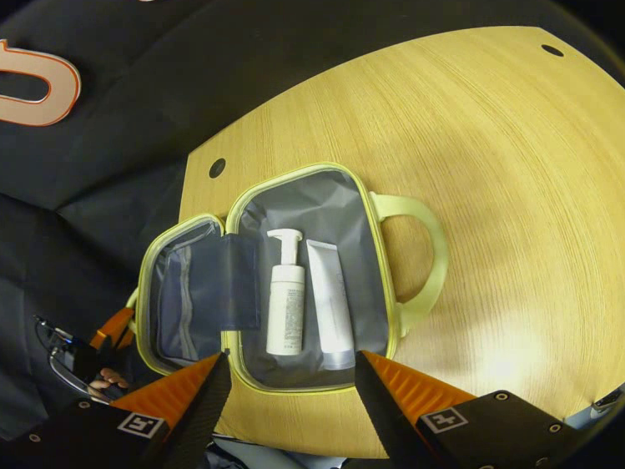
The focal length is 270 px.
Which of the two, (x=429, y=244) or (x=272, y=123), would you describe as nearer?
(x=429, y=244)

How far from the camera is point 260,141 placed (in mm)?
513

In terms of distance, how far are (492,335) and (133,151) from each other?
700 mm

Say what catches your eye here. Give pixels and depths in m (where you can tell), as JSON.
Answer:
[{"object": "open suitcase", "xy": [325, 202], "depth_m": 0.373}, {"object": "wooden table", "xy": [525, 210]}]

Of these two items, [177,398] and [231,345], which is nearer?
[177,398]

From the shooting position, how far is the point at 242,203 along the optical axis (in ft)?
1.263

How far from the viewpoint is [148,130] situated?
431 mm

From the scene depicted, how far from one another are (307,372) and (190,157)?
65.5 centimetres

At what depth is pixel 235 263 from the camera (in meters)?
0.359

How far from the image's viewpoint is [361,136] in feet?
1.286

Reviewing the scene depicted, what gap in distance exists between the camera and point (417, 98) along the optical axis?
355mm

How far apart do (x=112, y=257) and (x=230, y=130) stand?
0.578 meters

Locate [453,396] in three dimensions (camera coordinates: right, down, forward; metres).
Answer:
(0.064, 0.078, 0.083)

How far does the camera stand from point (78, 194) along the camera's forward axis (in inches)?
17.35

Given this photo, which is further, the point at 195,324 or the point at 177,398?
the point at 195,324

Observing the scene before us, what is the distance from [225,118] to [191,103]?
93 millimetres

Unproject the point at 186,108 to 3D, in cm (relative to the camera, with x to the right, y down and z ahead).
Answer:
(-24.5, -29.2, 44.0)

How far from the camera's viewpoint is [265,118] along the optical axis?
527 mm
